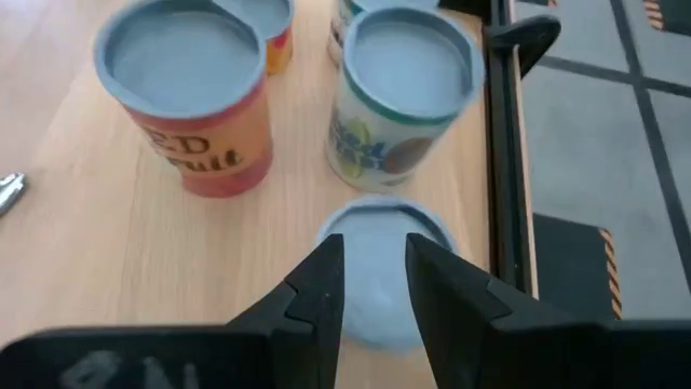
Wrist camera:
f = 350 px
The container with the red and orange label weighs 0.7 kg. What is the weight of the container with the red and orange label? It weighs 0.7 kg.
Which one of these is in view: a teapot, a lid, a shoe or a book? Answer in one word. Lid
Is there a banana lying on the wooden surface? No, there isn't.
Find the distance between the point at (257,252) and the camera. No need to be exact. I'd say 19 centimetres.
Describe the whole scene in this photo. A black two-fingered gripper is held over a light wooden surface with several cups or cans with grey tops standing on it. A round grey disc, like a lid, is near the gripper's fingers. Past a black bar along the edge of the surface is a grey tiled floor with dark lines.
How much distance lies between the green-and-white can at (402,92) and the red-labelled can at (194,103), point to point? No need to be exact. About 9 centimetres apart.
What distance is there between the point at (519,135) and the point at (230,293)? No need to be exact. 25 centimetres or so.
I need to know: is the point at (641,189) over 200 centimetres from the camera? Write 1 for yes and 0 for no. 0
